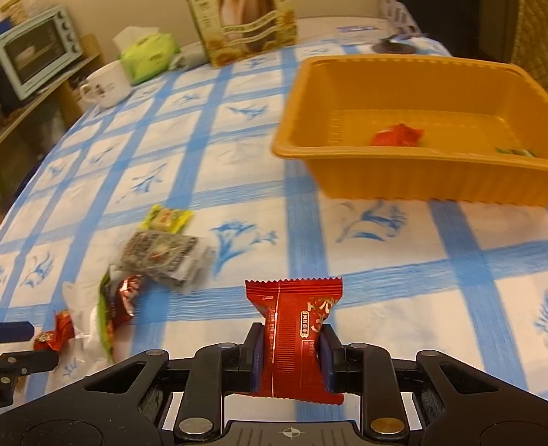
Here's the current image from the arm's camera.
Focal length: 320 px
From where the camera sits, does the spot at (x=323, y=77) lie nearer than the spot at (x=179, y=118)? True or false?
True.
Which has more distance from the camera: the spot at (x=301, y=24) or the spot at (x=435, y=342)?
spot at (x=301, y=24)
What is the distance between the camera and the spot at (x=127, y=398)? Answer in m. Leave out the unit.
0.060
